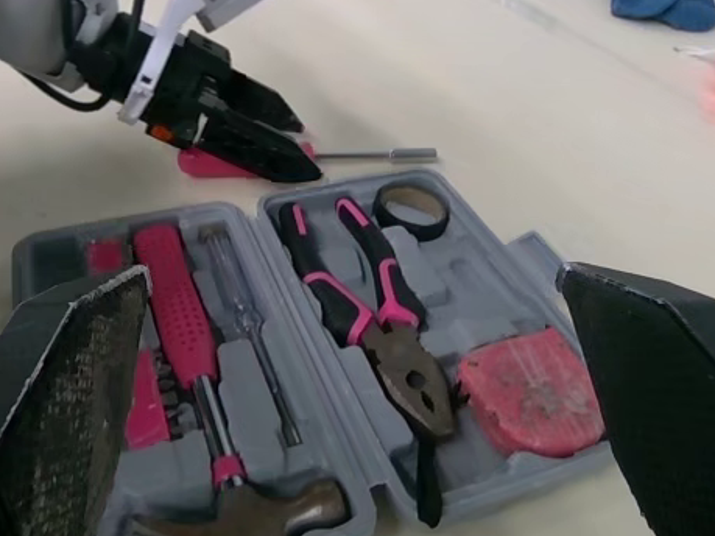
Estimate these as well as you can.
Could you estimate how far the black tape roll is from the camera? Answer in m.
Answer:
approx. 0.357 m
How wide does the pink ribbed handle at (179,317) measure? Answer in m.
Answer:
approx. 0.020 m
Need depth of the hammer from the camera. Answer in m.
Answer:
approx. 0.211 m
